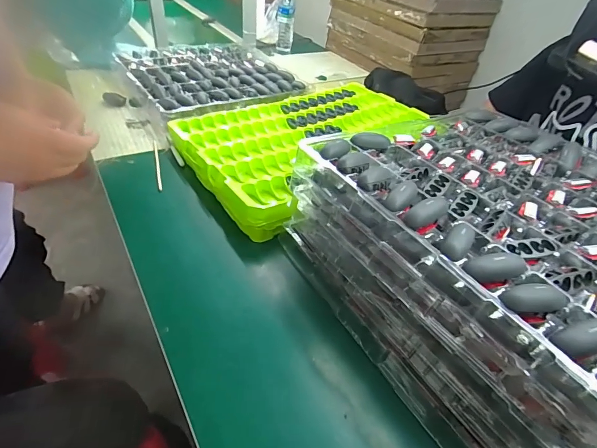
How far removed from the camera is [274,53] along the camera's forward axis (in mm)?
1348

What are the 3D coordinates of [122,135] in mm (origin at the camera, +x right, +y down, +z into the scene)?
(-403, -203, 812)

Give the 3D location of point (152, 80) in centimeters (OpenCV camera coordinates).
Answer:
(-38.1, -37.3, 92.6)

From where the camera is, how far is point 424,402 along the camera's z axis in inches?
16.09

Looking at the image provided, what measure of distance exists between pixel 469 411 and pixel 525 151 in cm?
43.6

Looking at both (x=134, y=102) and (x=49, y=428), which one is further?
(x=134, y=102)

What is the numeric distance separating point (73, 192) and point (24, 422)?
1177 mm

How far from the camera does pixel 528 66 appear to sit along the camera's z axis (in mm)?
947

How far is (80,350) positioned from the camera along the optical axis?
48.63 inches

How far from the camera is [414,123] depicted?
2.021 ft

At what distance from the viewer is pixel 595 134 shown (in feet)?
2.788

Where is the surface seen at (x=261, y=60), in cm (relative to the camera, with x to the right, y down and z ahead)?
(-11.9, -53.0, 115.3)

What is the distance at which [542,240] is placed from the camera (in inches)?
15.54

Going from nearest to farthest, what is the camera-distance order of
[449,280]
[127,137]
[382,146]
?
[449,280] → [382,146] → [127,137]

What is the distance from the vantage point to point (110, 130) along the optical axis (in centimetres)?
81.7

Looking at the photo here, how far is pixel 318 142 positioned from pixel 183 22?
2.064 metres

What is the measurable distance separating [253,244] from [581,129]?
863mm

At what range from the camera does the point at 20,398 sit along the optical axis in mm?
560

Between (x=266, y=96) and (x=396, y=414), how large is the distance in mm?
803

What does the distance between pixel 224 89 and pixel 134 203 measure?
439 mm

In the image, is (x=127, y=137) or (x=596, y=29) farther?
(x=127, y=137)

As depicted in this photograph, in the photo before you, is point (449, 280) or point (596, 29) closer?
point (449, 280)

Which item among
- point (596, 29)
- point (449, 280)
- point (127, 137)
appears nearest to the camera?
point (449, 280)
